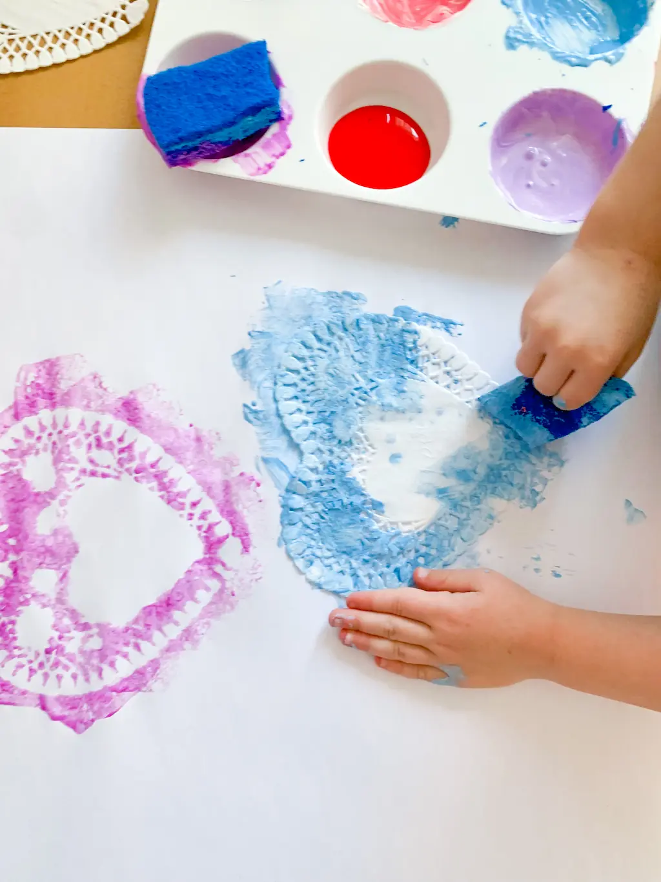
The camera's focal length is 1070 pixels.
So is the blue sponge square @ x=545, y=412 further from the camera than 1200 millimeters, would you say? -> No
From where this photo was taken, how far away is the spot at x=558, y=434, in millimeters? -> Approximately 560 millimeters.
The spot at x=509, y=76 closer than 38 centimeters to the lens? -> No
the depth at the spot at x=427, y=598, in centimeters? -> Around 55.0 centimeters.
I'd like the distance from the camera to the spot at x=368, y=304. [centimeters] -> I'd estimate 59.8 centimeters.
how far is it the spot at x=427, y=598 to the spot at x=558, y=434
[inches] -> Somewhere around 4.3 inches.
